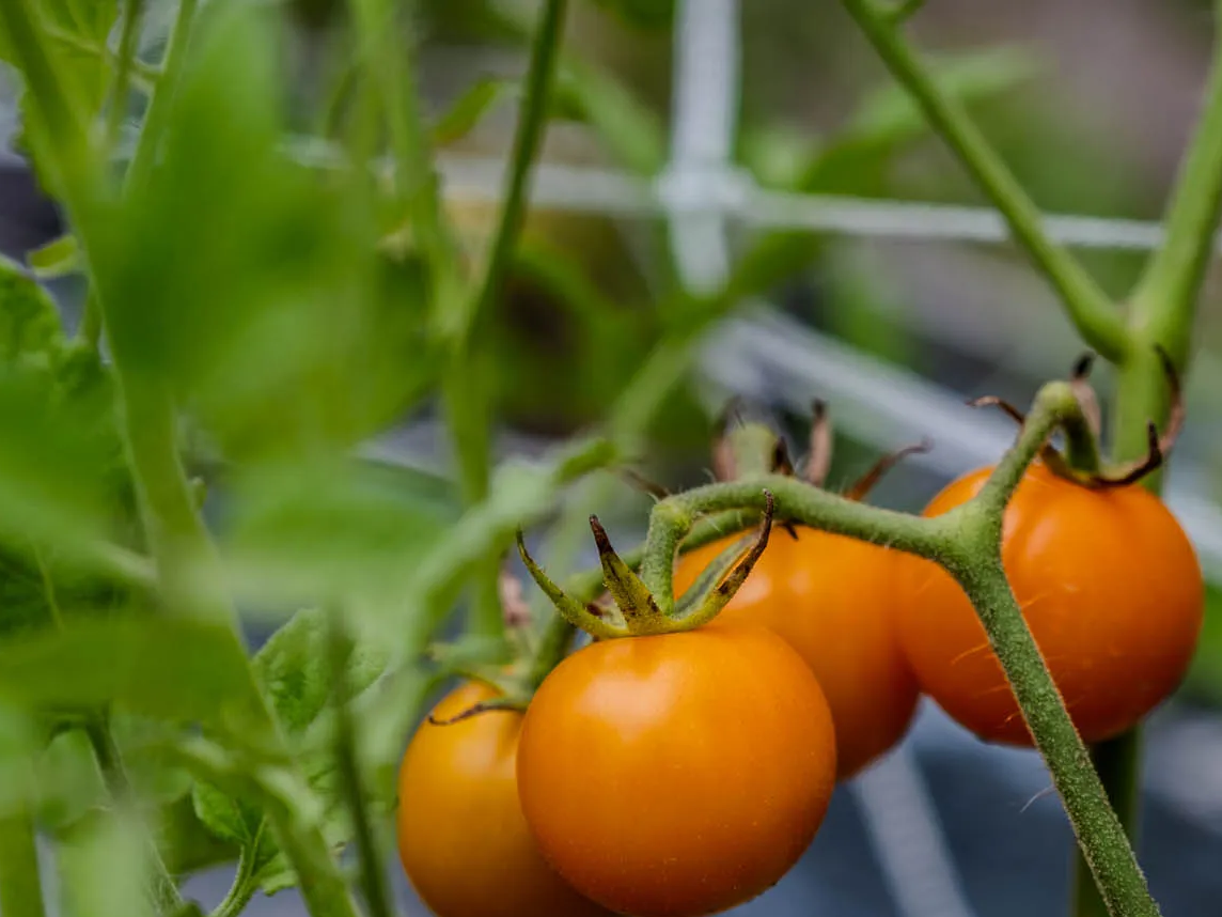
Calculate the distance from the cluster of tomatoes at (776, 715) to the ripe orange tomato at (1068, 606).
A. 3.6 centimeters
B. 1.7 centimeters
A. 3.6 centimeters
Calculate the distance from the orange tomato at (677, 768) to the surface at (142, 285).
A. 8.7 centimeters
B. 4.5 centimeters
A. 8.7 centimeters
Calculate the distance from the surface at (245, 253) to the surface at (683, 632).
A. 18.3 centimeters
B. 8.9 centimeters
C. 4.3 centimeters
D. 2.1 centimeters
B. 8.9 centimeters
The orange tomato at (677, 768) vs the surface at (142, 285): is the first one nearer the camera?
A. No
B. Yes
A. No
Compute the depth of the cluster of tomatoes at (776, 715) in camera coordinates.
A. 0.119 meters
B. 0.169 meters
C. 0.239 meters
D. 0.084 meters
C. 0.239 meters
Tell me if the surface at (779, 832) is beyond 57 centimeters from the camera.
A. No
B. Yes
A. No
